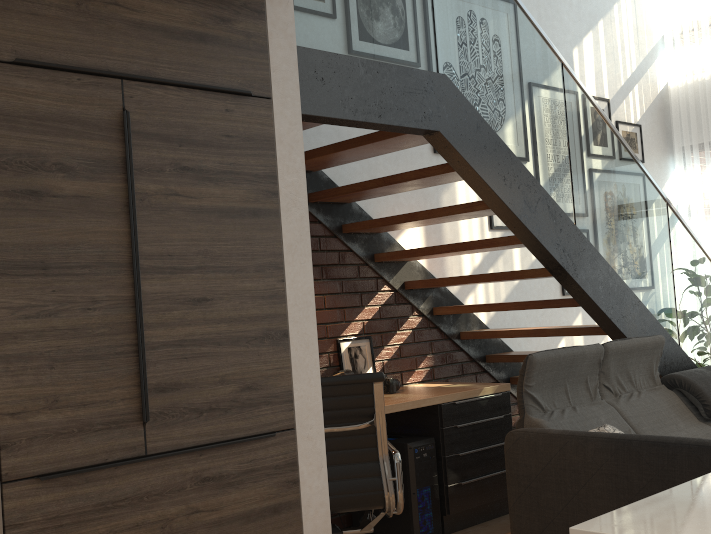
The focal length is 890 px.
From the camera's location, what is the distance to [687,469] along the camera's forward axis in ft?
11.3

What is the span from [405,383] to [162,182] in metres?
3.04

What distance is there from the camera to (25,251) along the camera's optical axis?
7.89ft

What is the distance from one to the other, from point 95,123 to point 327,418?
1.52 metres

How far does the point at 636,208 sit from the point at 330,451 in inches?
105

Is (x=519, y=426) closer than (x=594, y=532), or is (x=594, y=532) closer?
(x=594, y=532)

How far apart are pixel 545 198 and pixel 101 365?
2.69 meters

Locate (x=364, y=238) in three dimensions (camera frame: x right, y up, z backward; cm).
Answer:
(5, 17, -531)

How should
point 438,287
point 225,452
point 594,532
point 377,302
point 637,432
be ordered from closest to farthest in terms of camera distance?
point 594,532
point 225,452
point 637,432
point 377,302
point 438,287

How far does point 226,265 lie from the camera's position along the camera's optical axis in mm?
2893

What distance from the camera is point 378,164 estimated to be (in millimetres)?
5466

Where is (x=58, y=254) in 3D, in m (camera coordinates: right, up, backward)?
(-0.85, 0.04, -2.47)

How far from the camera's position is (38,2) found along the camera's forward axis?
8.19 feet

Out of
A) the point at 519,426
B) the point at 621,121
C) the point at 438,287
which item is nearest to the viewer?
the point at 519,426

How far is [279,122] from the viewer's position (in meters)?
3.11

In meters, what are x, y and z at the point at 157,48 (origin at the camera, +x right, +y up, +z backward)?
(-0.63, 0.69, -2.77)

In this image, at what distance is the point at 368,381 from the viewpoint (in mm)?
3448

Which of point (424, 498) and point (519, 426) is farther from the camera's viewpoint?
point (424, 498)

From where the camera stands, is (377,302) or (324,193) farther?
(377,302)

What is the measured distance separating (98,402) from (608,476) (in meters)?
2.17

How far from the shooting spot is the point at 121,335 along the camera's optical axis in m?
2.60

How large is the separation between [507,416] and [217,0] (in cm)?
312

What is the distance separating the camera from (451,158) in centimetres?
413
